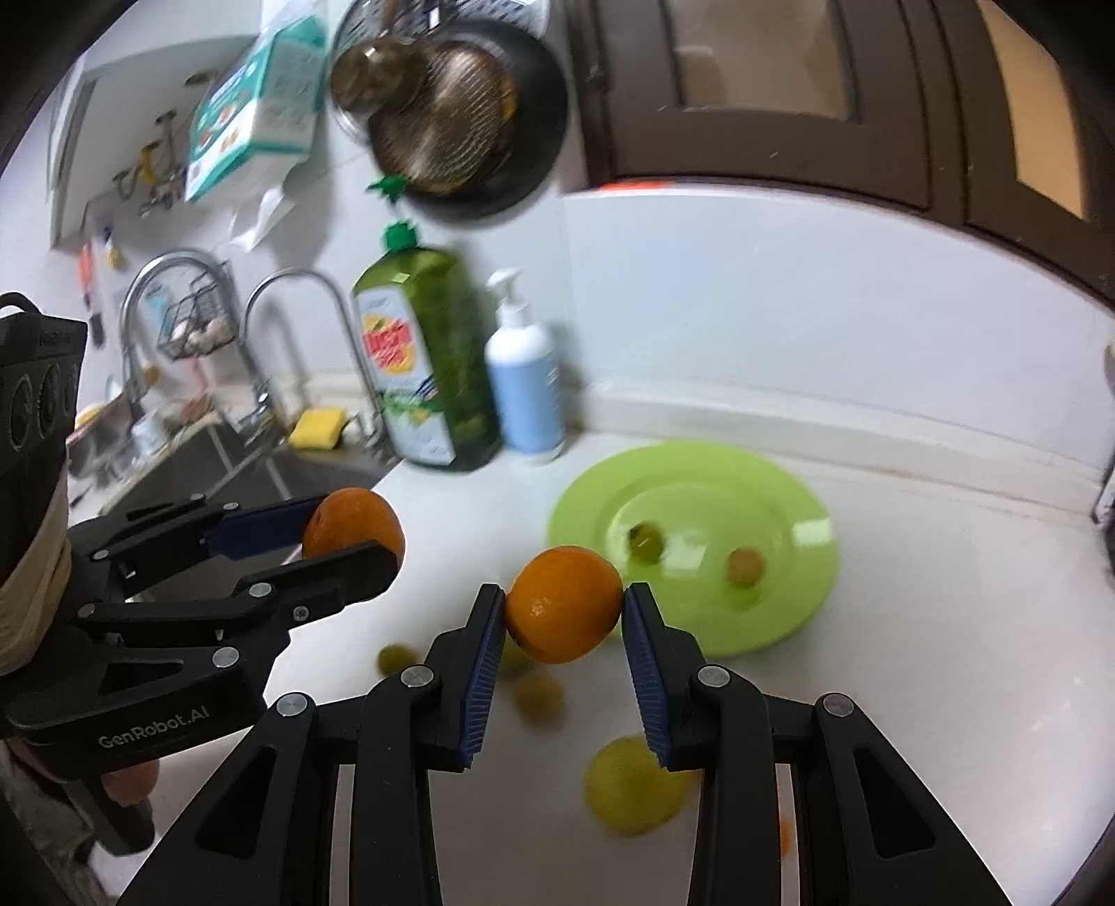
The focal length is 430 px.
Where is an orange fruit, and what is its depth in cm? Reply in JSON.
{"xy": [563, 605], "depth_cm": 10.7}
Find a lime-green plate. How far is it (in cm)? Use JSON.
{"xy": [714, 498], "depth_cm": 34.8}
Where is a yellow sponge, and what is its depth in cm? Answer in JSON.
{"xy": [319, 429], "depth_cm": 54.8}
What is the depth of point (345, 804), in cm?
16.9
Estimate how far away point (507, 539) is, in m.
0.348
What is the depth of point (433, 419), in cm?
38.8
